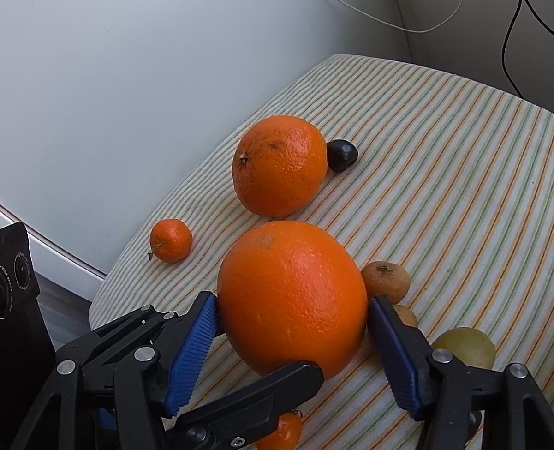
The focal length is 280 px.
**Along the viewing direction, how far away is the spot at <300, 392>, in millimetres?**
85 mm

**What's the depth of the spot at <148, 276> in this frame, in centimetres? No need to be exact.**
24 cm

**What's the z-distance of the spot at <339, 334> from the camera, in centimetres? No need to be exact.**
10 cm

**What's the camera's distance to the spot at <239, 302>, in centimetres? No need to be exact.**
10 cm

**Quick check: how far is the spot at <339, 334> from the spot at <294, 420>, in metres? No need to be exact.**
0.06 m

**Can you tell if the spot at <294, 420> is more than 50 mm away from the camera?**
yes

